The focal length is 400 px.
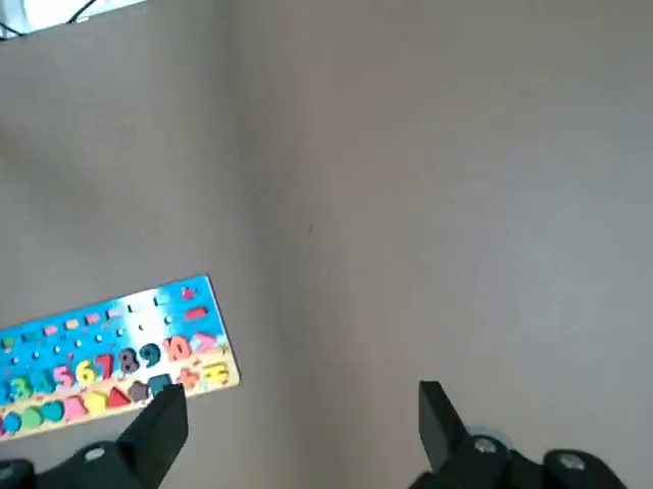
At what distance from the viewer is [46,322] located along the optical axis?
0.623 metres

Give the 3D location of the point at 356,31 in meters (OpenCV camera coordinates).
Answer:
(0.040, -0.297, 0.540)

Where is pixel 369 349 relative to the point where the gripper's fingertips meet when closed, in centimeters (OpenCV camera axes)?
(7.1, 10.0, 43.4)

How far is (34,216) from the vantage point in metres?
0.609

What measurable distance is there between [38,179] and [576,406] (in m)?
0.877

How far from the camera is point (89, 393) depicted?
24.87 inches

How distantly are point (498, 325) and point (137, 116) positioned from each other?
2.004 ft

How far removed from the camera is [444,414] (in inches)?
4.38

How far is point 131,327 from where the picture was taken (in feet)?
2.011

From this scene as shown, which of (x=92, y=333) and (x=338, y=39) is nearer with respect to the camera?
(x=338, y=39)

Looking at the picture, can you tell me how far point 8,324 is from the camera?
0.632 meters

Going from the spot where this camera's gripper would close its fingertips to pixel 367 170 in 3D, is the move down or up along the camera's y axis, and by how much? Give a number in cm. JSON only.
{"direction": "up", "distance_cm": 16.2}

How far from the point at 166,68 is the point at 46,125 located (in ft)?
0.681

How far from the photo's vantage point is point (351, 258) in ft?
1.894

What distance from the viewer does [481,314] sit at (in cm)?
57.0

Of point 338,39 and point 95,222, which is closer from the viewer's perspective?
point 338,39

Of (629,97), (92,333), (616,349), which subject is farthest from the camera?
(92,333)

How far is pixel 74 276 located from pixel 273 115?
15.73 inches

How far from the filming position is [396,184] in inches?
22.06

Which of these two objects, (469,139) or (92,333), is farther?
(92,333)

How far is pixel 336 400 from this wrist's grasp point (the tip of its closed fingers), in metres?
0.483

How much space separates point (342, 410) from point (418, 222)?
0.307 meters

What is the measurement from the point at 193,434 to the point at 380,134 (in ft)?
1.795

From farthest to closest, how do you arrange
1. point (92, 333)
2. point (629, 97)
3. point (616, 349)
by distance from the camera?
point (92, 333)
point (616, 349)
point (629, 97)

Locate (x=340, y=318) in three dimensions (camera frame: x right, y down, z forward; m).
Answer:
(0.018, 0.107, 0.588)

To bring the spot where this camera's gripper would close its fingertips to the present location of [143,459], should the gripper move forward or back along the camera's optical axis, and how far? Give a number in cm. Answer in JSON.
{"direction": "back", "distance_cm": 4.8}

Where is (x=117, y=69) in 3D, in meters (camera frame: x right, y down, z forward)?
(-0.308, -0.259, 0.574)
